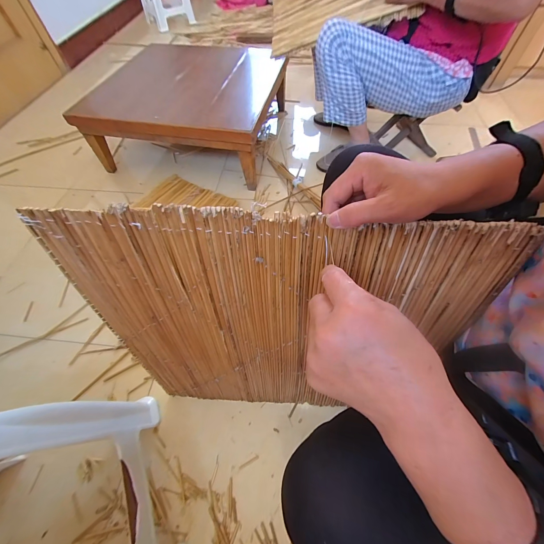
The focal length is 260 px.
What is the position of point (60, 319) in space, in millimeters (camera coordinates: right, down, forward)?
(-590, 134, 728)

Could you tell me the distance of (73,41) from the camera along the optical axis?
1555 mm

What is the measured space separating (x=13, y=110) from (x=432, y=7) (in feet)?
5.938

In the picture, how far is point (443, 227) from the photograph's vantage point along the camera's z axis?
0.783 ft

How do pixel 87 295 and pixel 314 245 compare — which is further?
pixel 87 295

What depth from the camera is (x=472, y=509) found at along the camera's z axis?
0.144 m

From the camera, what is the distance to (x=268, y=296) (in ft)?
1.059

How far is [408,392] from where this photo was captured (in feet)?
0.502

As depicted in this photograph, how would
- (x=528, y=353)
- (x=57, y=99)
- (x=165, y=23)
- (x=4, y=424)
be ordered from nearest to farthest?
(x=528, y=353)
(x=4, y=424)
(x=57, y=99)
(x=165, y=23)

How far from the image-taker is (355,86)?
836 millimetres

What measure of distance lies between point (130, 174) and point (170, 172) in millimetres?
175

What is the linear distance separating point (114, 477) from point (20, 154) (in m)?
1.348

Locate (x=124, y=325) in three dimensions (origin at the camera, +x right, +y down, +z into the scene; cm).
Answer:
(-22.3, 8.2, 39.2)

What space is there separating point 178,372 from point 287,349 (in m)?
0.240

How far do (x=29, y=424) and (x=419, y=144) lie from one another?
1400 mm

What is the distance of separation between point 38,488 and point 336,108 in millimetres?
1290

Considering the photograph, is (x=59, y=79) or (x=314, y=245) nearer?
(x=314, y=245)

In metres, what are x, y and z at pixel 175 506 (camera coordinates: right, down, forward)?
(-0.194, 0.475, 0.511)

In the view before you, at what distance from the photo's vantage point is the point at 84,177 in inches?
41.18

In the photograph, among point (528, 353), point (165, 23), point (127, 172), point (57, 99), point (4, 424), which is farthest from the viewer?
point (165, 23)

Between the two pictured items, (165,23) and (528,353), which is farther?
(165,23)

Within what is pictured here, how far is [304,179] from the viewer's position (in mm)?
981

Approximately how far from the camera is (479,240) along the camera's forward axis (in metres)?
0.246
